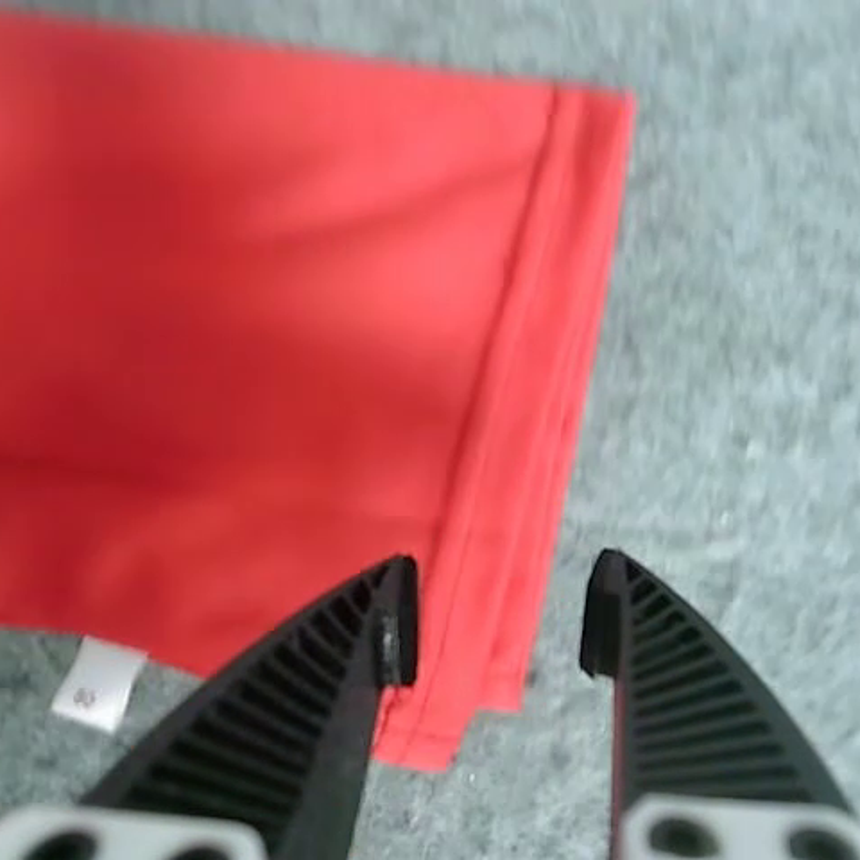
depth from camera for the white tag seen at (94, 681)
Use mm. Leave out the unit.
182
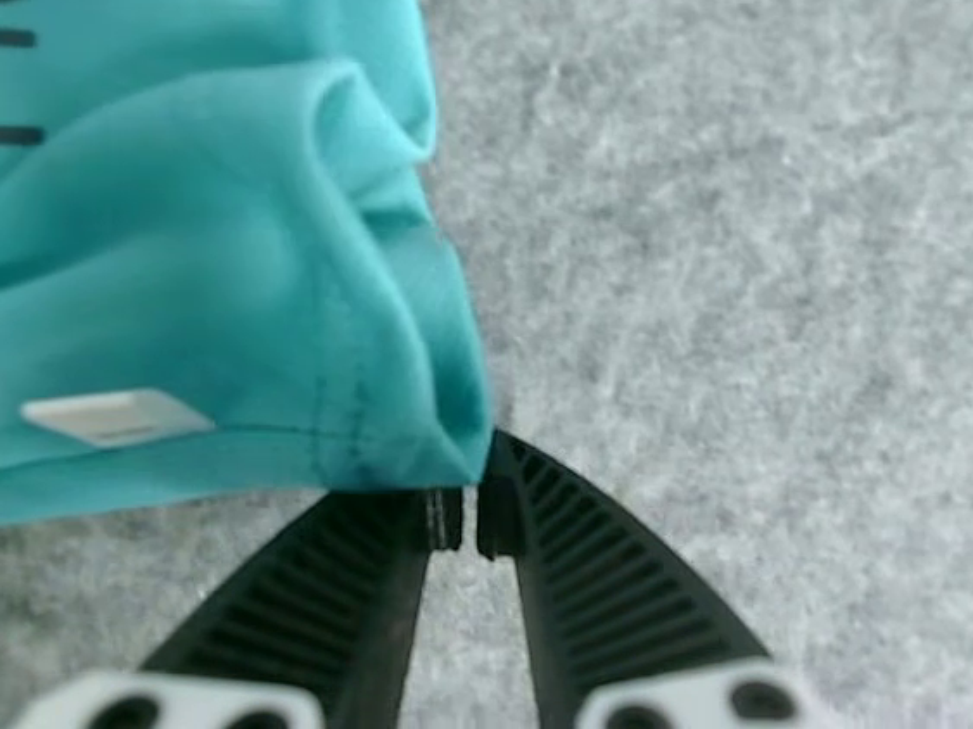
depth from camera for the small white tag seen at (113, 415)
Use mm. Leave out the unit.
127
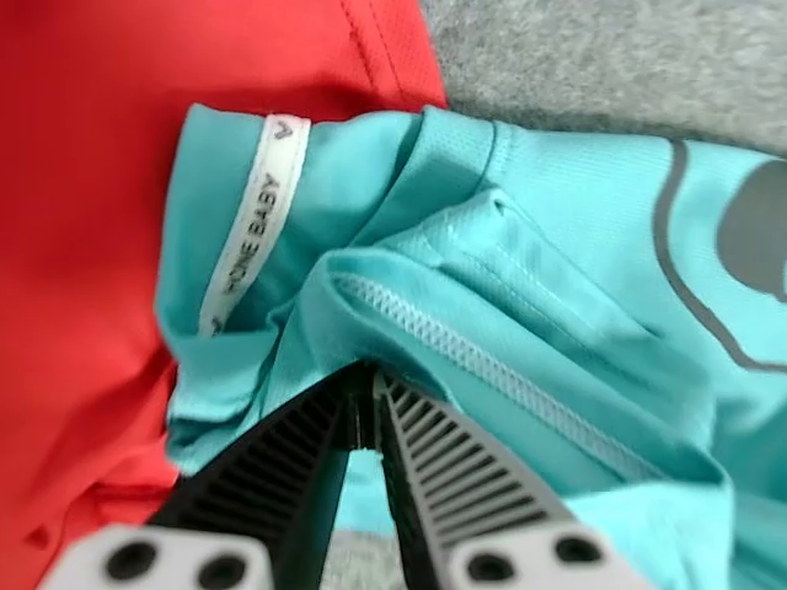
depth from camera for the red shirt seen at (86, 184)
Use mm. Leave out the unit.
134
